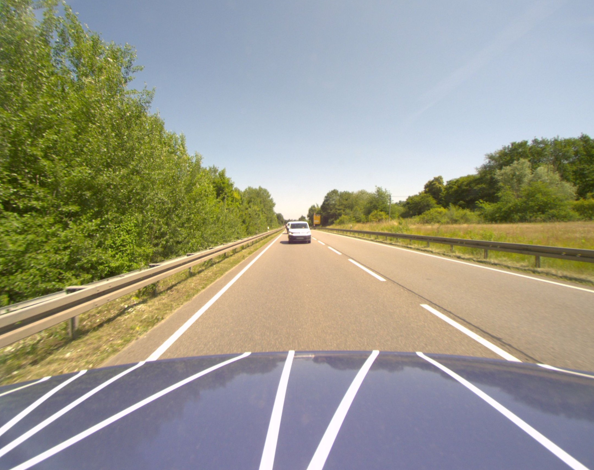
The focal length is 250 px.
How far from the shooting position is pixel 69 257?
193 inches

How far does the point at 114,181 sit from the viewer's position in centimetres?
598

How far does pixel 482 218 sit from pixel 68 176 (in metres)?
46.3

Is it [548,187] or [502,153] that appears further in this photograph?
[502,153]

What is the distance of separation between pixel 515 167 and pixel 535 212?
15.9 meters

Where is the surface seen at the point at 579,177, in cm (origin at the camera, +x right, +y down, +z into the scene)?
(4989, -1028, 4486)

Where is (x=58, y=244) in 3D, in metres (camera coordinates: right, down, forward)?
(-5.04, 0.20, 5.16)

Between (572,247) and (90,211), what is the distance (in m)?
16.8

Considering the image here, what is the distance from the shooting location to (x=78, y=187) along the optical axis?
518 cm

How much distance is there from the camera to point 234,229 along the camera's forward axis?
22255 mm

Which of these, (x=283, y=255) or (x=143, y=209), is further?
(x=283, y=255)

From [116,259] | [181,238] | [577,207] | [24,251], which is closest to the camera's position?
[24,251]

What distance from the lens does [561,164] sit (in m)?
45.6

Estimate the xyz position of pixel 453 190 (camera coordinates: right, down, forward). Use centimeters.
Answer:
(3896, -1126, 6280)

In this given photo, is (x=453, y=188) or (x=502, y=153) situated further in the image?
(x=453, y=188)

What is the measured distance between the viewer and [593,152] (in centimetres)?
4657

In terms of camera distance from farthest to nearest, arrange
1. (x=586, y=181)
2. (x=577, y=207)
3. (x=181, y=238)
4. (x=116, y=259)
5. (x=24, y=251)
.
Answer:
(x=586, y=181)
(x=577, y=207)
(x=181, y=238)
(x=116, y=259)
(x=24, y=251)

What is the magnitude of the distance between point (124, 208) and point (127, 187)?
1.16 meters

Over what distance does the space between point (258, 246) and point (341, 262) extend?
939cm

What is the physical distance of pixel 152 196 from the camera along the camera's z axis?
865 cm

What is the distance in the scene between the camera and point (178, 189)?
32.9 ft

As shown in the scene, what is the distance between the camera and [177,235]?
33.3 feet

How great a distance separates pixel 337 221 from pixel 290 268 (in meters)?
56.1
